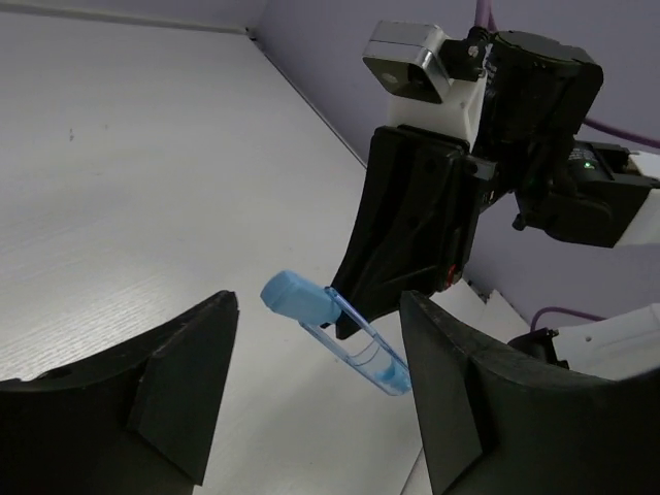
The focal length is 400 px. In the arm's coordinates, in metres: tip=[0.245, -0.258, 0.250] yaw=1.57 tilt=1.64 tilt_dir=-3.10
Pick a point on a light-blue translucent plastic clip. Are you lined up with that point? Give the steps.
Light-blue translucent plastic clip: pixel (292, 296)
Spot straight below the gripper: (144, 466)
Offset right in the picture: about 0.009 m
Offset up in the picture: about 0.028 m
Picture right, in the arm's axes = (cos(yaw), sin(yaw)) = (cos(1.57), sin(1.57)) = (0.001, 1.000)
Picture up, in the arm's axes = (-sin(yaw), cos(yaw)) = (-1.000, 0.001)
Move = offset right * picture right + offset up * picture up = 0.009 * (0.001, 1.000) + 0.028 * (-1.000, 0.001) = (-0.028, 0.009) m
Target = tip + move = (0.245, -0.258) + (-0.028, 0.009) = (0.217, -0.249) m
Distance to move = sqrt((-0.028)^2 + 0.009^2) = 0.029 m
Lined up (within 0.02 m)? 0.029 >= 0.02, so no
